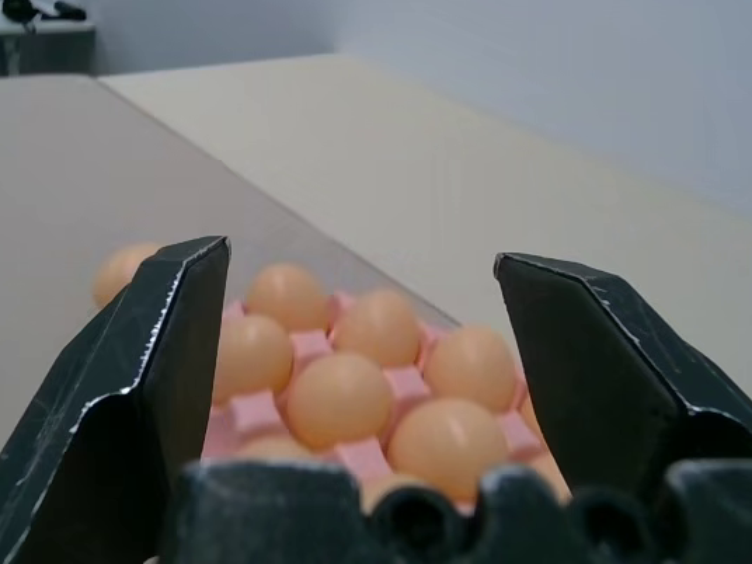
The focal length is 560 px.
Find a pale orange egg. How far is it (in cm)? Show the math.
Location: (379, 329)
Opposite edges: (344, 313), (421, 340)
Apparent size = sqrt((421 - 344)**2 + (340 - 313)**2) = 82 px
Actual size ~ 3.7 cm
Depth = focal length * actual size / apparent size = 560 * 3.7 / 82 = 25.3 cm
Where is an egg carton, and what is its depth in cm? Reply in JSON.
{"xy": [247, 417], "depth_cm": 21.1}
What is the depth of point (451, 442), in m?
0.197
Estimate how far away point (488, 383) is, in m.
0.232
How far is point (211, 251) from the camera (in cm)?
8.7
